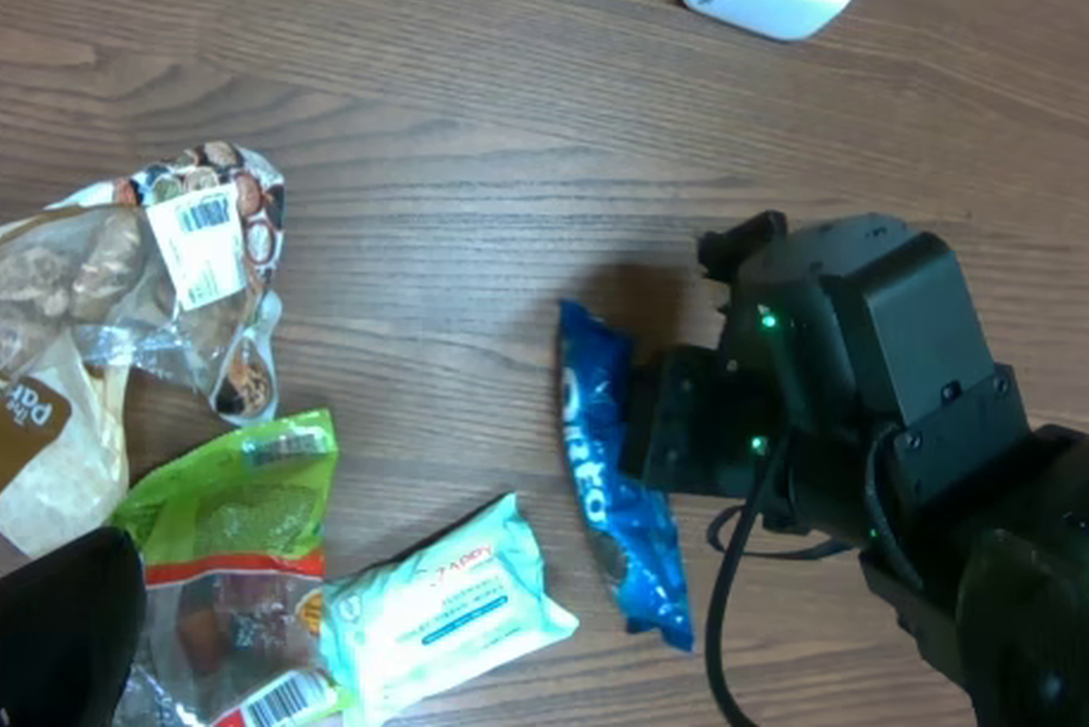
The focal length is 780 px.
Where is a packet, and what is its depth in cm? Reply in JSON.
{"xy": [635, 535], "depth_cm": 42.3}
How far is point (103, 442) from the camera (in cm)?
35.3
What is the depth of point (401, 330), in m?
0.428
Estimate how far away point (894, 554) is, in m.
0.233
